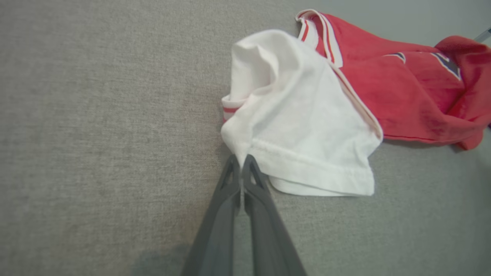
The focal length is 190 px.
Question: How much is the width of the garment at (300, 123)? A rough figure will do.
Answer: 9 centimetres or so.

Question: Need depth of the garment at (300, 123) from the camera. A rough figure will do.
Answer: The camera is 11 centimetres from the garment at (300, 123).

